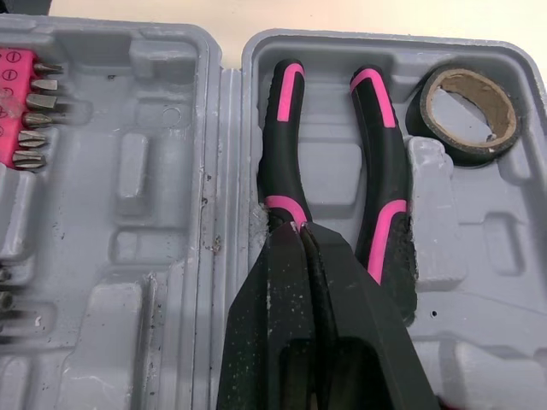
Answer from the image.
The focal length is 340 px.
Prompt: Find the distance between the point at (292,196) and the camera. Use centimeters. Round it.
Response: 11 centimeters

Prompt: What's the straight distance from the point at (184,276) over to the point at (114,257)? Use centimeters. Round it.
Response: 3 centimeters

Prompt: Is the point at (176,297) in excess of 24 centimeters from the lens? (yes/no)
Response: No

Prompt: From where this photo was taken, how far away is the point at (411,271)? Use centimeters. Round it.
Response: 11 centimeters

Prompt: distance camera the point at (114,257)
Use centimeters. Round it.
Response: 11 centimeters

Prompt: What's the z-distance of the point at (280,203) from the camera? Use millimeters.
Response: 111 millimeters

